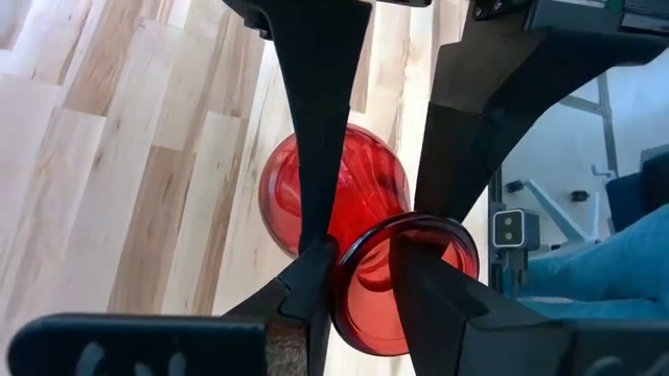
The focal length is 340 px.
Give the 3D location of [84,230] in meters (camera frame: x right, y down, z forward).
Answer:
(-0.228, 0.035, 0.302)

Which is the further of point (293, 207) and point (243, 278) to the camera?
point (243, 278)

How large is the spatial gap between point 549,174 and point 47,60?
198.7 cm

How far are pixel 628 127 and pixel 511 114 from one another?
264.5cm

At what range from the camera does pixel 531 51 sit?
70 millimetres

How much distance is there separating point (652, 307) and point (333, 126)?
995 mm

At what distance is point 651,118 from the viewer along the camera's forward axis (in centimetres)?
212.8

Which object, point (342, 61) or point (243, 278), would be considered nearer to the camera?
point (342, 61)

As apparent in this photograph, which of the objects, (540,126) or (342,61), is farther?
(540,126)

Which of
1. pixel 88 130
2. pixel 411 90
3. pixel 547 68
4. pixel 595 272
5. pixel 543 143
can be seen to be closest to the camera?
pixel 547 68

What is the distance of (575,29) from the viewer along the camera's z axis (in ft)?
0.216

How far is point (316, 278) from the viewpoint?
0.074 metres

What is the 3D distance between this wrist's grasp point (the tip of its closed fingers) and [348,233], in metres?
0.009

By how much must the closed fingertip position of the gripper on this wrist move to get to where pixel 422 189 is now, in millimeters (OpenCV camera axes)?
(18, -20, 1)

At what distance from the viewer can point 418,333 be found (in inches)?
3.22

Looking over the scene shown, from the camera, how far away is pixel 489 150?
0.090 metres

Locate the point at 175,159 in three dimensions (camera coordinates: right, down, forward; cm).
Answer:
(-16.3, -3.2, 33.9)

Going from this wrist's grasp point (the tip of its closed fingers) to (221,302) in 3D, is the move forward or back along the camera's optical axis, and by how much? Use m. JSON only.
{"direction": "forward", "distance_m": 0.214}

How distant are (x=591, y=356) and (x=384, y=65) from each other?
0.449 metres

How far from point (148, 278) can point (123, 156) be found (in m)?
0.120

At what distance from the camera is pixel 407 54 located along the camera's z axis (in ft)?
1.512

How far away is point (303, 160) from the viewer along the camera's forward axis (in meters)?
0.089

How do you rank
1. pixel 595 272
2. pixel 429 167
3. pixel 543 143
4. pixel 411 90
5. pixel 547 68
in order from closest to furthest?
1. pixel 547 68
2. pixel 429 167
3. pixel 411 90
4. pixel 595 272
5. pixel 543 143

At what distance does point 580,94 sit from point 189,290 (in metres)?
2.381

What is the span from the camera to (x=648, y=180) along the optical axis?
1022 millimetres

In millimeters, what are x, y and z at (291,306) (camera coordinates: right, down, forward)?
(-8, 21, 62)

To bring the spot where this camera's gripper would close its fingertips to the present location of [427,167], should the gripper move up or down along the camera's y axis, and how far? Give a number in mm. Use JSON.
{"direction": "up", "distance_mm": 27}
